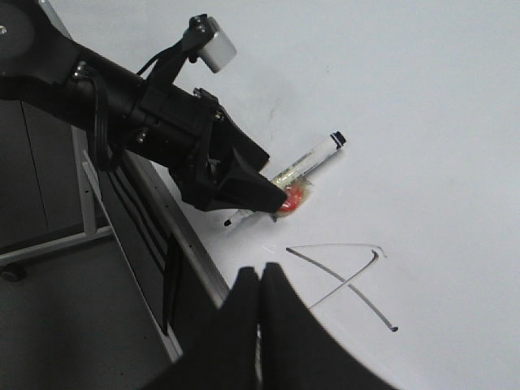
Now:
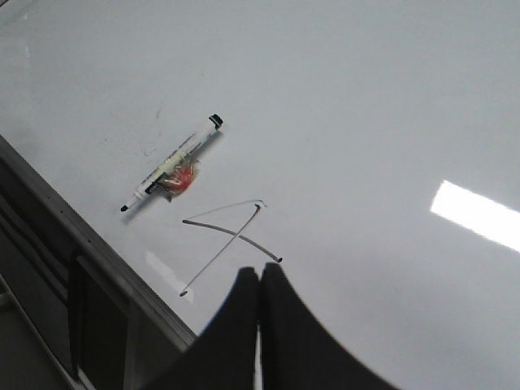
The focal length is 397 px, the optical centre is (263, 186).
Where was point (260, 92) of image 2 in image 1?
[396, 107]
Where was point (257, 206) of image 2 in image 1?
[375, 254]
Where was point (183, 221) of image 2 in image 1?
[286, 248]
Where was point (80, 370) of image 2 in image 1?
[169, 327]
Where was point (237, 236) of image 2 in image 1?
[346, 283]
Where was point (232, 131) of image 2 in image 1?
[355, 151]
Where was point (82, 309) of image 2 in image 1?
[177, 282]
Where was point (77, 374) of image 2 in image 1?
[166, 330]
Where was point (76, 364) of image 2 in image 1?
[167, 322]
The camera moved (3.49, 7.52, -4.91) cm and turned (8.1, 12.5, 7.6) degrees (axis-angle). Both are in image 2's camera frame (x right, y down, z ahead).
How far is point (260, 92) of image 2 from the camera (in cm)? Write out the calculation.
Same point in image 1: (396, 107)
Lens distortion: small
With the camera's turn undone = (396, 107) rotated by (-8.1, -12.5, -7.6) degrees = (296, 156)
Shift in y = 156 - 92 = 64 px
Pixels from centre = 156 - 186 = -30 px
Depth = (focal length * move down - pixels from centre * move ahead) / shift = (397 * 7.52 - (-30) * (-4.91)) / 64 = (2985.44 - 147.3) / 64 = 2838.14 / 64 = 44.3 cm
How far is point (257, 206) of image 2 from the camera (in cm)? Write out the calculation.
Same point in image 1: (375, 254)
Lens distortion: small
With the camera's turn undone = (375, 254) rotated by (-8.1, -12.5, -7.6) degrees = (299, 300)
Shift in y = 300 - 206 = 94 px
Pixels from centre = 300 - 186 = 114 px
Depth = (focal length * move down - pixels from centre * move ahead) / shift = (397 * 7.52 - 114 * (-4.91)) / 94 = (2985.44 - (-559.74)) / 94 = 3545.18 / 94 = 37.7 cm
